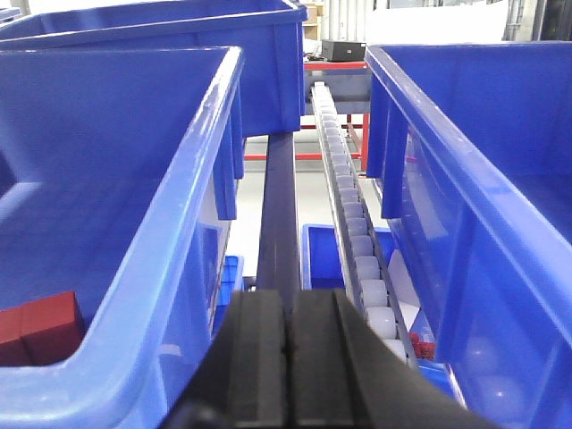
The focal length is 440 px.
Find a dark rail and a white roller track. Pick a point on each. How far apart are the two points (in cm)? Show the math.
Dark rail: at (279, 214), depth ≈ 49.0 cm
White roller track: at (353, 233), depth ≈ 50.7 cm
Offset across the image ≈ 8.8 cm
Depth offset = 50.7 - 49.0 = 1.7 cm
Distance = sqrt(offset across the image^2 + depth offset^2) = sqrt(8.8^2 + 1.7^2) = 9.0 cm
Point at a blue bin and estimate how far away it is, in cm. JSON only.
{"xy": [170, 233], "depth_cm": 16.9}
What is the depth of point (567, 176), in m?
0.58
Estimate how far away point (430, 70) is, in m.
0.52
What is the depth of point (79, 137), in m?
0.56
